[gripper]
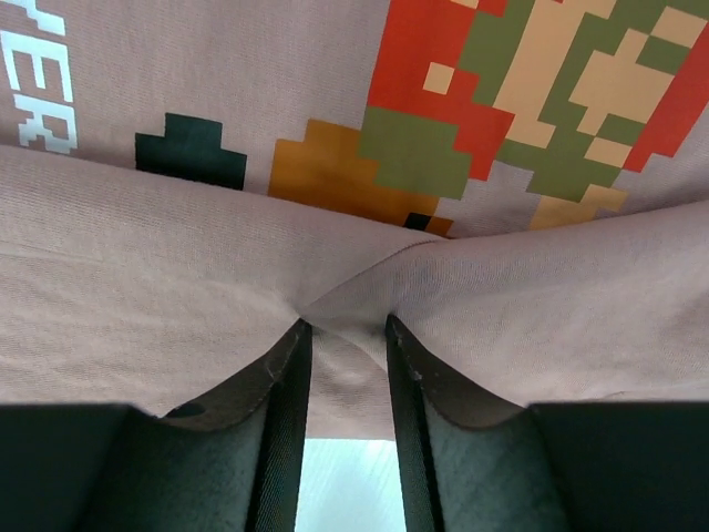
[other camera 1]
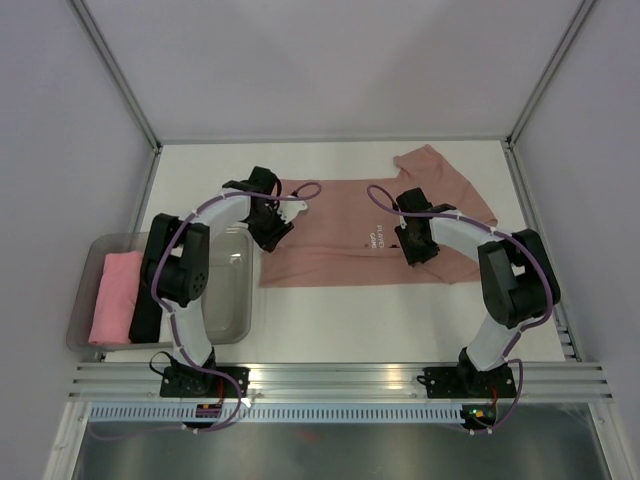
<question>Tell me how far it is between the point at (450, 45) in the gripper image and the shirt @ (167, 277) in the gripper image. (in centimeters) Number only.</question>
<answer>10.0</answer>
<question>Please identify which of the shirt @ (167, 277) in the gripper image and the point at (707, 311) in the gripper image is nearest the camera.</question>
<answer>shirt @ (167, 277) in the gripper image</answer>
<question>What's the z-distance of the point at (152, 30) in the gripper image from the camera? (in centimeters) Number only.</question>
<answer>9.8</answer>
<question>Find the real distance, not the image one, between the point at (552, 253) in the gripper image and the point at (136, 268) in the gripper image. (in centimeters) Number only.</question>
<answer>12.5</answer>
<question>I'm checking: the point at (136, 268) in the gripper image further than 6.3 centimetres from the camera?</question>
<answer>Yes.</answer>
